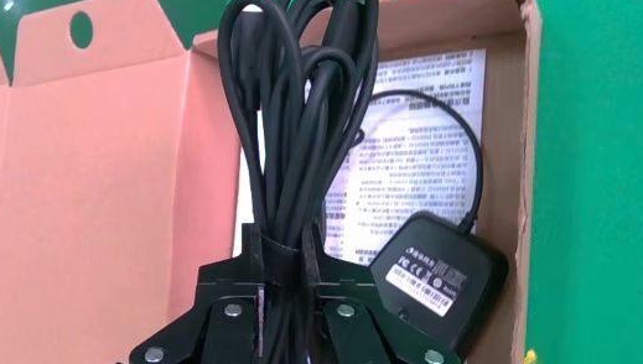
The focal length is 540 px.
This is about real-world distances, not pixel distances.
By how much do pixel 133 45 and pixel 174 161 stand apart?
0.091 metres

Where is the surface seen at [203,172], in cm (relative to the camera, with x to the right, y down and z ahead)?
(-7.1, -0.6, 32.1)

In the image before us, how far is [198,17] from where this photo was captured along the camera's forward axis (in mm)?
357

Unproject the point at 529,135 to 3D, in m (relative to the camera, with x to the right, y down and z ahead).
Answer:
(0.083, -0.018, 0.234)

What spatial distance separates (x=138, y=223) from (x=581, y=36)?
0.817 feet

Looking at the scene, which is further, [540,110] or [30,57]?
[30,57]

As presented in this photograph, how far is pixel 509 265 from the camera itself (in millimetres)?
249

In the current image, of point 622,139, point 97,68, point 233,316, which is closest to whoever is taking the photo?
point 233,316

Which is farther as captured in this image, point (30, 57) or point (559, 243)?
point (30, 57)

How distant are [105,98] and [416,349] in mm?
305

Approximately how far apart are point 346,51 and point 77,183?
0.875 ft

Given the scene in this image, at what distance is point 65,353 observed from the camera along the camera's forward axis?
33.3 cm

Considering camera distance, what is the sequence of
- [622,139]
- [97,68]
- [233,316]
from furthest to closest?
[97,68] → [622,139] → [233,316]

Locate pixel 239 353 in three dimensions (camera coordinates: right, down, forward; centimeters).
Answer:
(-1.6, 3.4, 10.2)

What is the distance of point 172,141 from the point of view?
31.7 centimetres

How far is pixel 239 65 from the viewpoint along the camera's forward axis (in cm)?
15.4

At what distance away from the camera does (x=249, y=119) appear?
156 mm

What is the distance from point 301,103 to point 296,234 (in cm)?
3.7

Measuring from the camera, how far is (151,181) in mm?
320

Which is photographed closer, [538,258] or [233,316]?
[233,316]

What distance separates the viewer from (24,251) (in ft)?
1.211

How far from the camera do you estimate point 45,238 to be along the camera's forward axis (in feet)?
1.180

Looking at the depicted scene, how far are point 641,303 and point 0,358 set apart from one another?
40.1 centimetres
